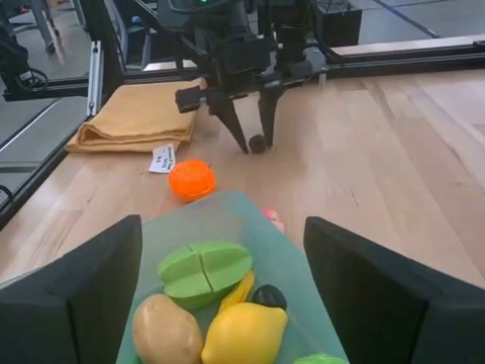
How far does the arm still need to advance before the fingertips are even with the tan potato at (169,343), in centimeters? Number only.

6.2

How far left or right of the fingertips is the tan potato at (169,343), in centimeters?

left: 2.8

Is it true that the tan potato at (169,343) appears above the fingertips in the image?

no

